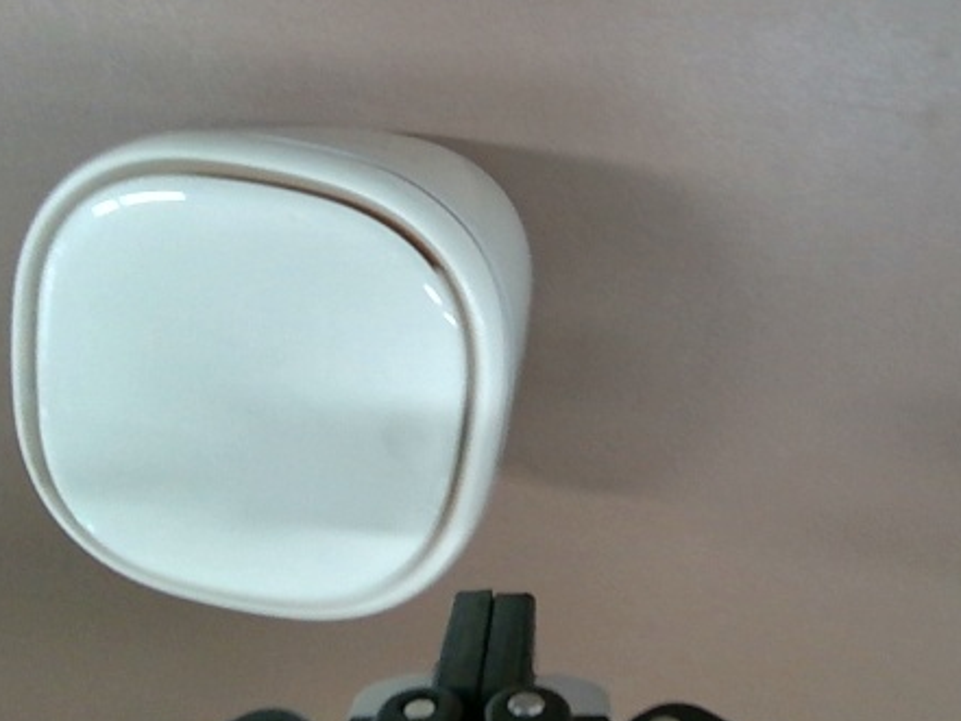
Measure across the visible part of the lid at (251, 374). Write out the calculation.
Real size: about 13.3 cm
Endpoints: (15, 328), (503, 423)
Size in the image = sqrt((503 - 15)^2 + (423 - 328)^2) = 497 px
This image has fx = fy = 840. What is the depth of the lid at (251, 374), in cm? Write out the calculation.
Distance = focal length * real size / size in the image = 840 * 13.3 / 497 = 22.5 cm
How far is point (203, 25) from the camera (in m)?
0.33
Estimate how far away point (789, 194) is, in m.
0.33
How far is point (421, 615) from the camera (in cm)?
39.6
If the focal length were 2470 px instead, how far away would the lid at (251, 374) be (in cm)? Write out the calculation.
Distance = focal length * real size / size in the image = 2470 * 13.3 / 497 = 66.1 cm
